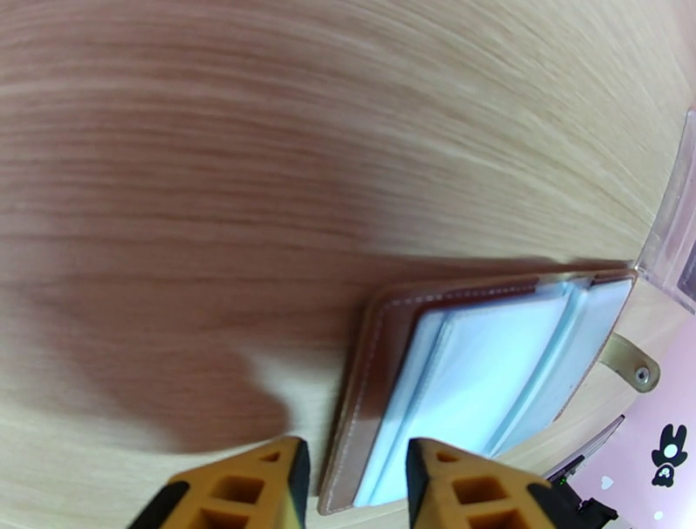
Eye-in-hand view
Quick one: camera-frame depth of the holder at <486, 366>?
10 cm
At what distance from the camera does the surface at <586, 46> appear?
7 cm
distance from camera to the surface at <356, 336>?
9 cm
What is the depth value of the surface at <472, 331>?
9 cm
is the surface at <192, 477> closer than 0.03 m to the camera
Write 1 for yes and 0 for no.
0
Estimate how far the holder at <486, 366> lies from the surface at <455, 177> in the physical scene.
6 cm
